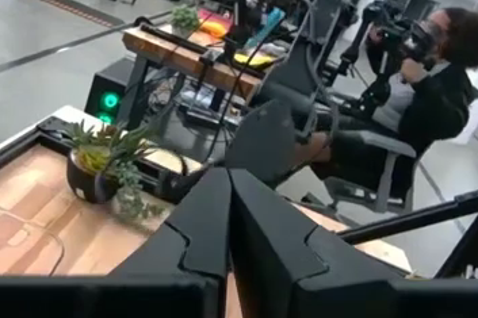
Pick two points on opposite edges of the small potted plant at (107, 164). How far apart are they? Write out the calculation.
True size ≈ 11.9 cm
Edge pixels: (105, 202), (111, 126)
Size in pixels = √((111 − 105)² + (202 − 126)²) = 76 px
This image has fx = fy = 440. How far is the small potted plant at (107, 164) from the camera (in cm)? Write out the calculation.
Distance = focal length × true size ÷ size in pixels = 440 × 11.9 ÷ 76 = 68.9 cm
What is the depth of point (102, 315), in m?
0.035
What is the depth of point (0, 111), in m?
2.549
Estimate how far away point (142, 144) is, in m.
0.729
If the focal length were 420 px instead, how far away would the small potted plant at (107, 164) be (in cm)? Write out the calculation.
Distance = focal length × true size ÷ size in pixels = 420 × 11.9 ÷ 76 = 65.8 cm
